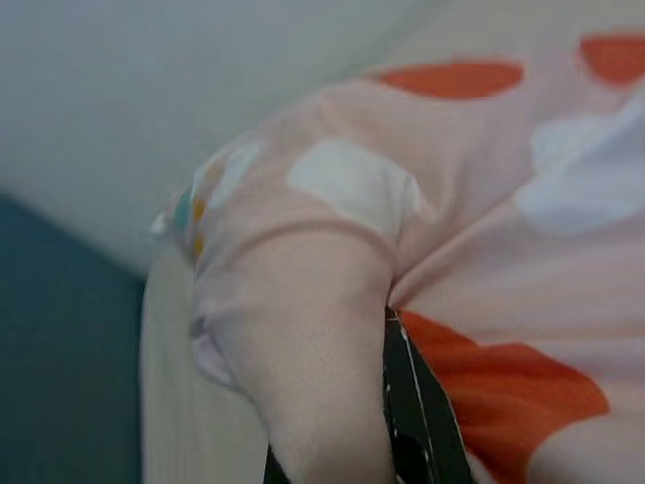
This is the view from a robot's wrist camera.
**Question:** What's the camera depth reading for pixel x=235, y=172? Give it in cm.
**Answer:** 13.8

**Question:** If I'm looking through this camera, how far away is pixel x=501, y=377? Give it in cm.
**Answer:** 8.8

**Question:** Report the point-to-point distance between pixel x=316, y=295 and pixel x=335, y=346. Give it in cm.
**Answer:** 1.2

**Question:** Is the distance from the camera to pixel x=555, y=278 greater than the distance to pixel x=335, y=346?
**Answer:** Yes.

